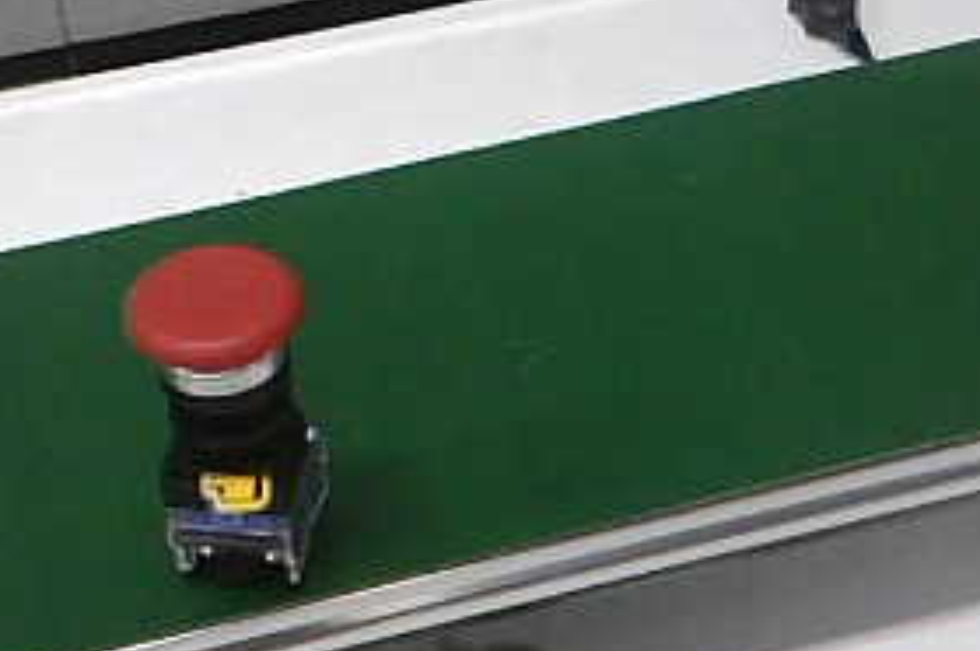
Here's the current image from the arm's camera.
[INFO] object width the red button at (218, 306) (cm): 3.6
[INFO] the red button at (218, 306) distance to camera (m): 0.357
